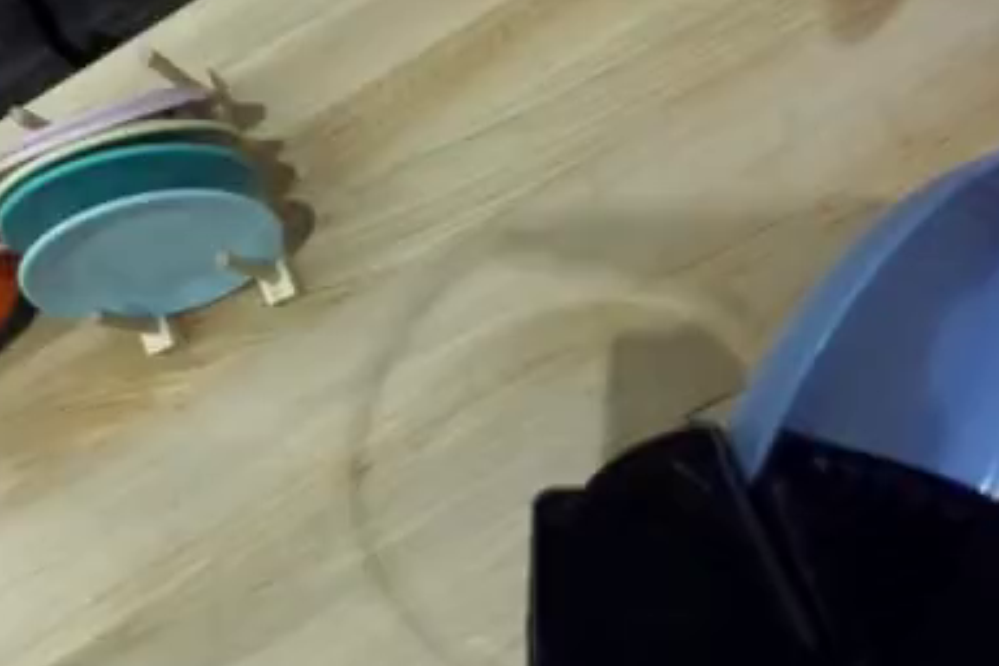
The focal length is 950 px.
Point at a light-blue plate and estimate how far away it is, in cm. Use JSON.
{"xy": [126, 261], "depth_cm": 42.6}
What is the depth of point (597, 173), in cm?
48.0
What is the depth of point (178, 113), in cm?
41.1
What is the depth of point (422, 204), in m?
0.490
